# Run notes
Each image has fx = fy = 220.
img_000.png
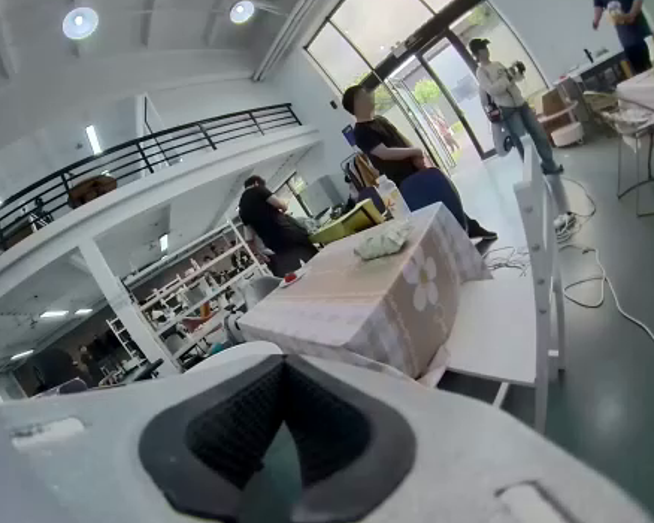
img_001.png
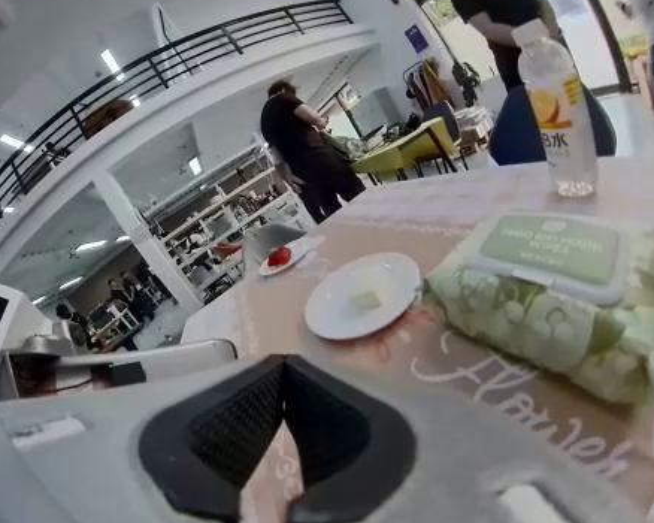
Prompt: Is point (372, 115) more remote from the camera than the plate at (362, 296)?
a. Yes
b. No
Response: a

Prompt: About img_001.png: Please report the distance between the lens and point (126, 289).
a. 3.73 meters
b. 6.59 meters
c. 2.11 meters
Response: a

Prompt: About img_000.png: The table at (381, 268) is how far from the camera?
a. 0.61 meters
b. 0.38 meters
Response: a

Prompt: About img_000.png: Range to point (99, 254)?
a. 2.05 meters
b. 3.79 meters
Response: a

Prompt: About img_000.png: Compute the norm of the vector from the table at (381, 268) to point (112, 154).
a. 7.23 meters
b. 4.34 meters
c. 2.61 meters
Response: b

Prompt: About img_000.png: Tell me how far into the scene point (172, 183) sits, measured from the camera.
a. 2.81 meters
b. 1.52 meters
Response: a

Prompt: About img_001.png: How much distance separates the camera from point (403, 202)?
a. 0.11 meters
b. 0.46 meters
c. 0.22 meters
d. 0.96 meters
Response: b

